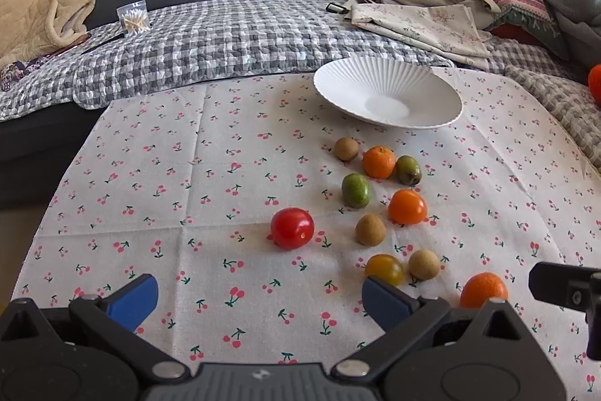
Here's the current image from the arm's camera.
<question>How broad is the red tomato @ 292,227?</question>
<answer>0.038 m</answer>
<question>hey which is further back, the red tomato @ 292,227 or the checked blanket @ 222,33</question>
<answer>the checked blanket</answer>
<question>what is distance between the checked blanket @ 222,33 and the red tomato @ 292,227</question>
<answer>0.439 m</answer>
